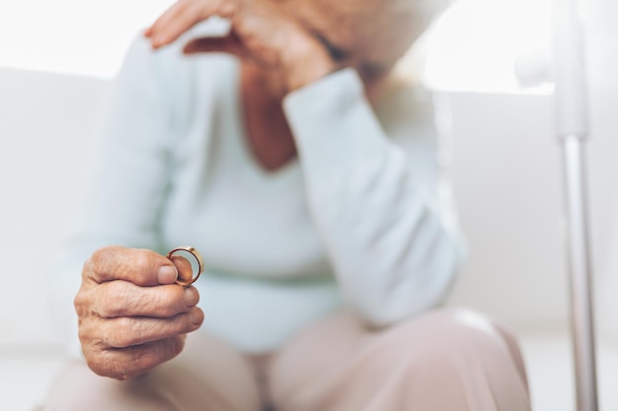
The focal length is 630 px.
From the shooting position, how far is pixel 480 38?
2.16 ft

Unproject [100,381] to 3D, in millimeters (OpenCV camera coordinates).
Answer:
(-138, 117, 413)

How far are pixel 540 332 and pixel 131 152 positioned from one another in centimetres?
94

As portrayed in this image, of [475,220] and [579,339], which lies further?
[475,220]

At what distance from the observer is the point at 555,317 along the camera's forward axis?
1280 millimetres

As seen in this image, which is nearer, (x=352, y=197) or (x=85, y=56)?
(x=85, y=56)

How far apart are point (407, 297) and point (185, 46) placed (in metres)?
0.33

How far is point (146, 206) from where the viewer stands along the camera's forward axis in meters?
0.67

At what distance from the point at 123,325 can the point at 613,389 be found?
62cm

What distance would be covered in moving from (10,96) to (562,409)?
2.41 ft

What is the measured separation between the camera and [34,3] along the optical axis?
396mm

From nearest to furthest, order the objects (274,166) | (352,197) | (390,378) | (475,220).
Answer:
(390,378) < (352,197) < (274,166) < (475,220)

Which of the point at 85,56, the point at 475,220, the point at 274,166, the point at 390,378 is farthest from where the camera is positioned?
the point at 475,220

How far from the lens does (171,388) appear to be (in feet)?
1.46

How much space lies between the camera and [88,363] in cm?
37

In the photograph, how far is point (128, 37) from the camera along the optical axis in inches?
17.2

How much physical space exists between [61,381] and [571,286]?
428 mm

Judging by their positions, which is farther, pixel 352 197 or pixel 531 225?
pixel 531 225

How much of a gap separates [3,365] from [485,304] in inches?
38.4

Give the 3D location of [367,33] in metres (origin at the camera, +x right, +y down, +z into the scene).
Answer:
(0.06, -0.18, 0.64)

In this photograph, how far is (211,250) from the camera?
2.35ft

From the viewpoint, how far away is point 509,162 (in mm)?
1242

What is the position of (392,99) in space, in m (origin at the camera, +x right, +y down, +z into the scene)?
(0.11, -0.14, 0.82)
